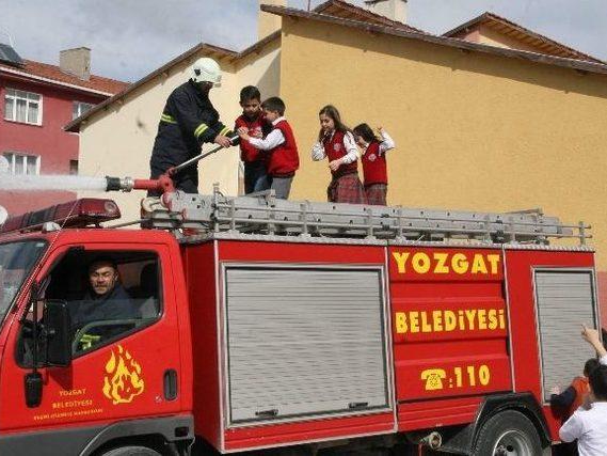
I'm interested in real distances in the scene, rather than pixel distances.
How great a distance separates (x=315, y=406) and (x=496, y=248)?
250 cm

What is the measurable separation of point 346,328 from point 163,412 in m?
1.64

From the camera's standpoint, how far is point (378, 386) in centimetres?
656

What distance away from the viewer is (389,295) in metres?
6.74

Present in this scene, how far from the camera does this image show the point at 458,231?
24.7 feet

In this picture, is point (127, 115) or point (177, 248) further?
point (127, 115)

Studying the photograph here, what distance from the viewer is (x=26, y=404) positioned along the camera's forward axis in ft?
16.2

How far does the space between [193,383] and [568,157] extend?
9.06 metres

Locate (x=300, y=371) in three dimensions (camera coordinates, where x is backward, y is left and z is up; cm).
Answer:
(-608, 2, -104)

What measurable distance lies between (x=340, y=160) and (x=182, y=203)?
2719mm

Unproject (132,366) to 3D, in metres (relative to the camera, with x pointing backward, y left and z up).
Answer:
(-5.38, 1.10, -0.89)

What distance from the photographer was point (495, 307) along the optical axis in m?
7.51

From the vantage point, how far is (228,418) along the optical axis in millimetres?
5614

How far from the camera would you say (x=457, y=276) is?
726 centimetres

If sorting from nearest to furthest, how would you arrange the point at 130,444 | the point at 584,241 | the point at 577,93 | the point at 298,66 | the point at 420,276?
the point at 130,444 → the point at 420,276 → the point at 584,241 → the point at 577,93 → the point at 298,66

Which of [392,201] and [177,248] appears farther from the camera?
[392,201]

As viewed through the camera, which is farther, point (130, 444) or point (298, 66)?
point (298, 66)

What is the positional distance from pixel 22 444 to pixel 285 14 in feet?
42.0

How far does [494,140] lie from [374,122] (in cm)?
246

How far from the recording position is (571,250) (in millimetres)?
8257

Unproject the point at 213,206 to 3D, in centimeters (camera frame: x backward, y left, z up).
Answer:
(-603, 65, 15)

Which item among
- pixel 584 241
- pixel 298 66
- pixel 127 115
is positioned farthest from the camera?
pixel 127 115

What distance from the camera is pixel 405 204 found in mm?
14948
